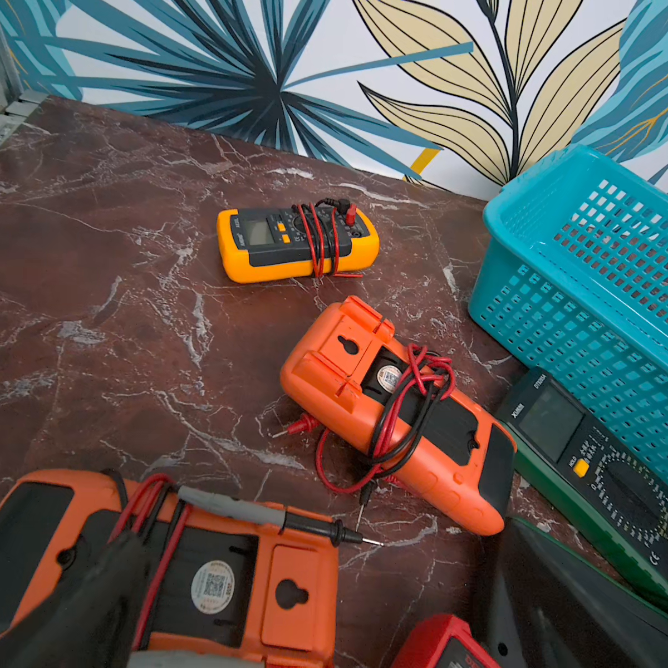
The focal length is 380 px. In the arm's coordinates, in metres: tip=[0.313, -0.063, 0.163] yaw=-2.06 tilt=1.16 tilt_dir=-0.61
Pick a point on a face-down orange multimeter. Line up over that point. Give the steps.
Face-down orange multimeter: pixel (296, 591)
Spot straight below the gripper: (262, 594)
Error right in the image: about 0.017 m
Error up in the image: about 0.002 m
Image right, in the arm's axes = (cos(yaw), sin(yaw)) = (cos(-2.06), sin(-2.06)) = (-0.470, -0.883)
Image up, in the arm's axes = (-sin(yaw), cos(yaw)) = (0.883, -0.470)
Move = error right * image right + error up * image up = 0.017 * (-0.470, -0.883) + 0.002 * (0.883, -0.470) = (-0.006, -0.016) m
Target = tip + move = (0.313, -0.063) + (-0.006, -0.016) = (0.307, -0.079) m
Length of the move = sqrt((-0.006)^2 + (-0.016)^2) = 0.017 m
Lined up to begin with (within 0.02 m)? 0.017 < 0.02, so yes
